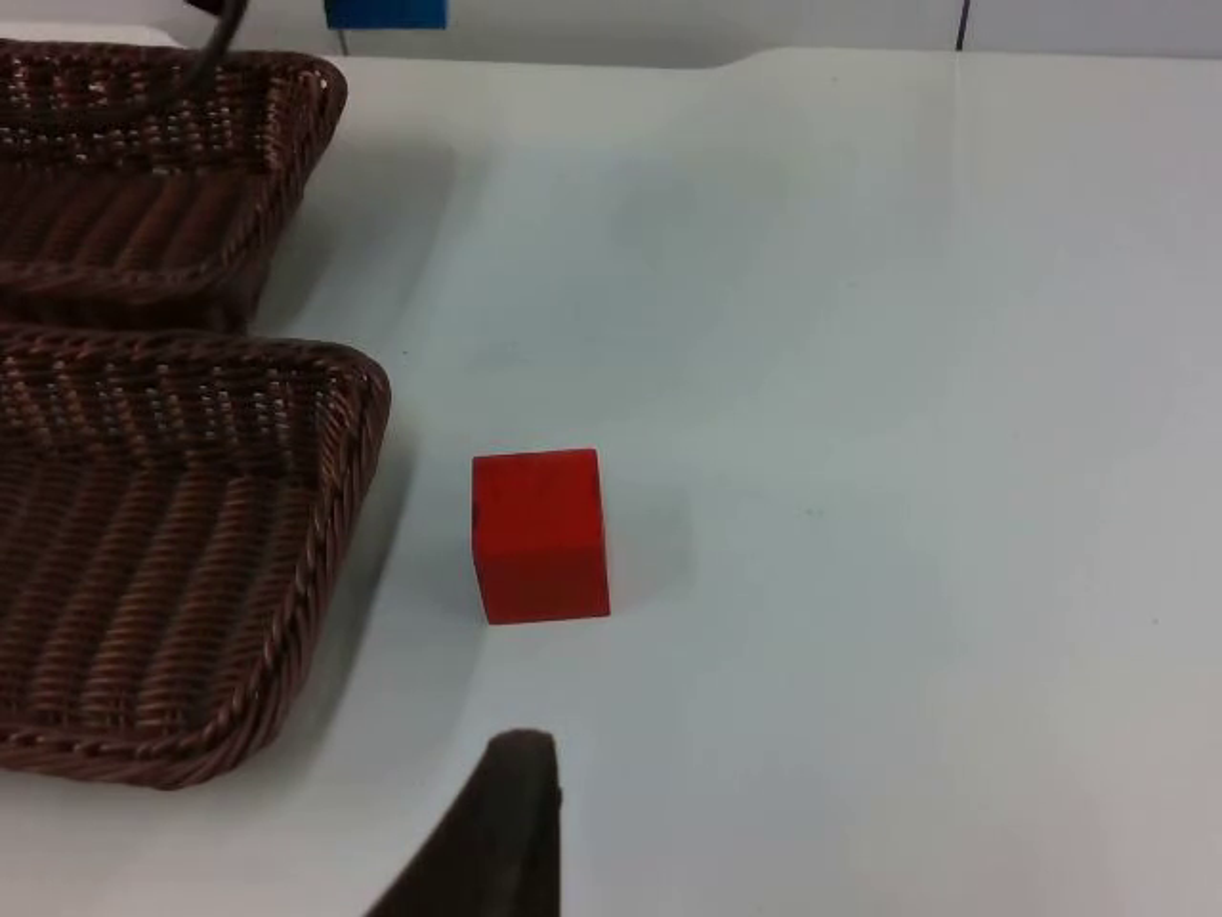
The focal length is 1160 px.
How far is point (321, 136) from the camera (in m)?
0.589
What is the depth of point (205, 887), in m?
0.404
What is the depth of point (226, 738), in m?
0.373
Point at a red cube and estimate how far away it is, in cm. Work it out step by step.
Position in the image: (537, 520)
Edge pixels: (531, 453), (544, 619)
Apparent size = √((544 − 531)² + (619 − 453)²) = 167 px
Actual size ≈ 6.6 cm
Depth = focal length × actual size ÷ apparent size = 1160 × 6.6 ÷ 167 = 45.8 cm
